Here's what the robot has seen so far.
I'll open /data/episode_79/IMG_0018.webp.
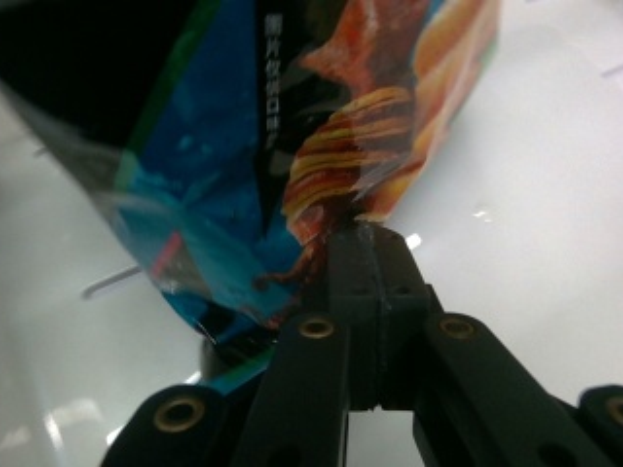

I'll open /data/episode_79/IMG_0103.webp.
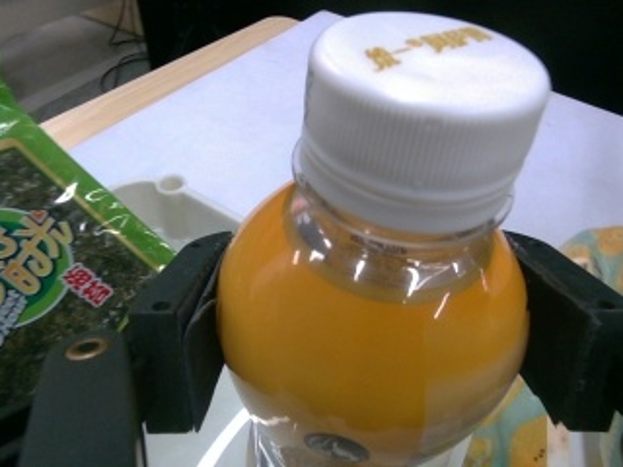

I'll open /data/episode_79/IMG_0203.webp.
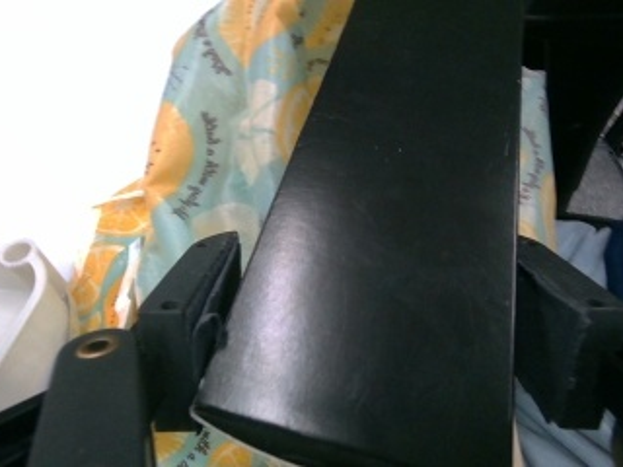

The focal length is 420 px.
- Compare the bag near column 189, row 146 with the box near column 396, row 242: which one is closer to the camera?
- the box
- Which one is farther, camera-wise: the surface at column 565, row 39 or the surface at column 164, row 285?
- the surface at column 565, row 39
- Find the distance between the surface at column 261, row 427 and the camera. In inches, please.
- 2.5 in
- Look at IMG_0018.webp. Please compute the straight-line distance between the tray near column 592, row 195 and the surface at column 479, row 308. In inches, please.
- 3.0 in
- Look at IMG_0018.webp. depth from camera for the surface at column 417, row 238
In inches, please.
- 6.0 in
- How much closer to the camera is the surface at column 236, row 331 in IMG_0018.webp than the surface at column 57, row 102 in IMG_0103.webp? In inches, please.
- 53.9 in
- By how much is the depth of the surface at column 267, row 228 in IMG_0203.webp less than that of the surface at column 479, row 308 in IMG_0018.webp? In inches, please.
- 2.5 in
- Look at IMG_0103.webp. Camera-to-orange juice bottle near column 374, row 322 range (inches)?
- 2.5 in
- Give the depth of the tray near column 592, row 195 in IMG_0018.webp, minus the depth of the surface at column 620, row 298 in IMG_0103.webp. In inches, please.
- 3.9 in
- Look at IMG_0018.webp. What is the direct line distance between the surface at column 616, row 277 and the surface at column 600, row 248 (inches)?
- 0.5 in
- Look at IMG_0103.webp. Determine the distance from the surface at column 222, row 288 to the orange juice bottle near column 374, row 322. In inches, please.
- 1.2 in
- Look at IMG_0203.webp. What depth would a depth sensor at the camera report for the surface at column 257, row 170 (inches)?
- 5.9 in
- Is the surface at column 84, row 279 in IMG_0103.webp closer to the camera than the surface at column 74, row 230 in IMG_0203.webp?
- yes
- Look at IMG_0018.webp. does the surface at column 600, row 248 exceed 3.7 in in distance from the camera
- yes
